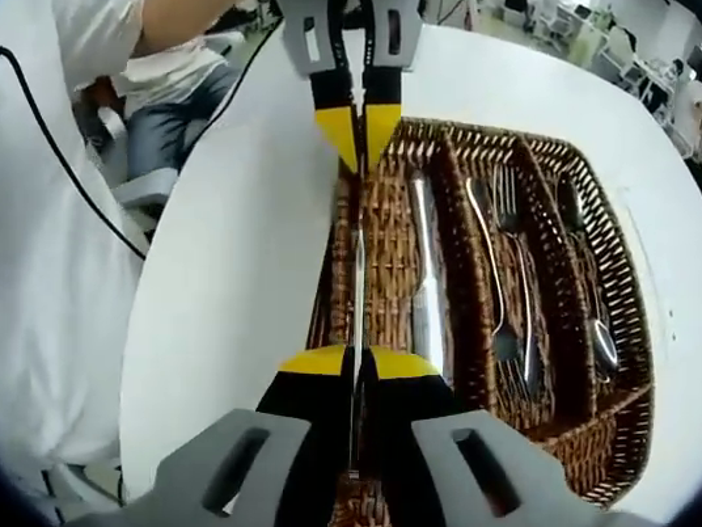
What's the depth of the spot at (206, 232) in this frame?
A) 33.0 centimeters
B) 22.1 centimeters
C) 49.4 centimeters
B
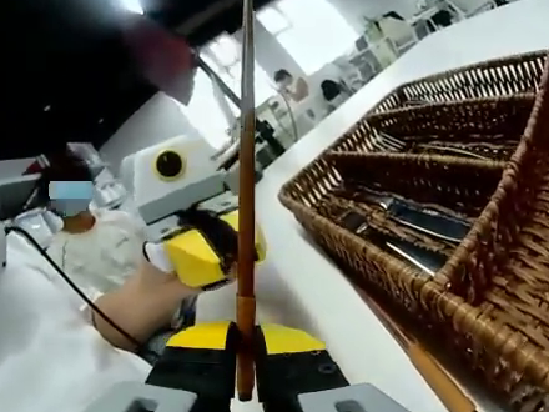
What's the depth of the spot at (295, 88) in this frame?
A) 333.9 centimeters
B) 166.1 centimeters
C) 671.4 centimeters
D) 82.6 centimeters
A
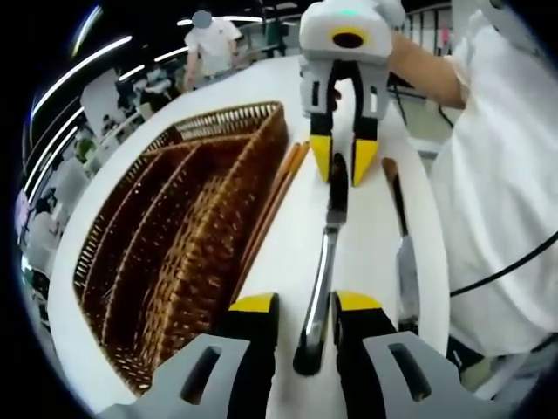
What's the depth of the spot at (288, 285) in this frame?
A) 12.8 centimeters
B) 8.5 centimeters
A
